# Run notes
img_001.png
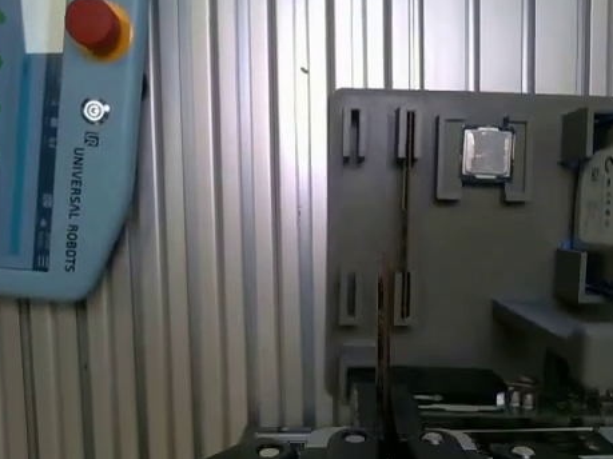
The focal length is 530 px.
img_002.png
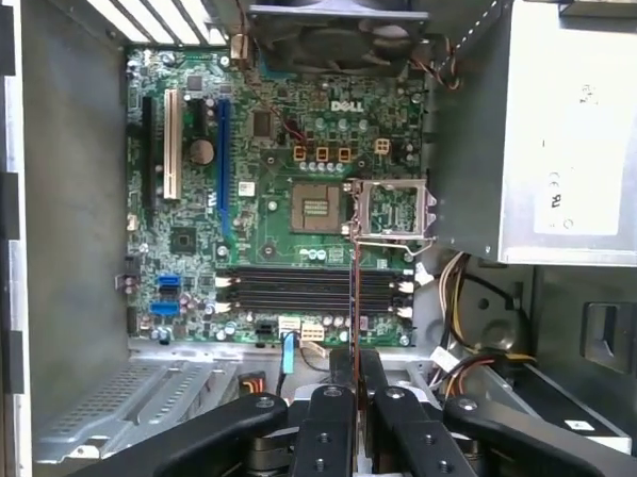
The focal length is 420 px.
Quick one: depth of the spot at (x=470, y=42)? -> 10.3in.
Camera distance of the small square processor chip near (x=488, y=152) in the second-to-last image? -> 13.7in.
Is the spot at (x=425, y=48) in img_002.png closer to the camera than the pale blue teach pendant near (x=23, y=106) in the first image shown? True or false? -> True.
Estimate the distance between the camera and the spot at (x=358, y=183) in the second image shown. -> 13.7in.
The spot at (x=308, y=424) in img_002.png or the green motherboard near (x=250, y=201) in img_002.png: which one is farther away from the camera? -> The green motherboard near (x=250, y=201) in img_002.png.
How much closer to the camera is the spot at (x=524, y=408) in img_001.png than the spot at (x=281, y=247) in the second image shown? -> 2.5in.
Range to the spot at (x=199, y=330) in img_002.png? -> 14.3in.
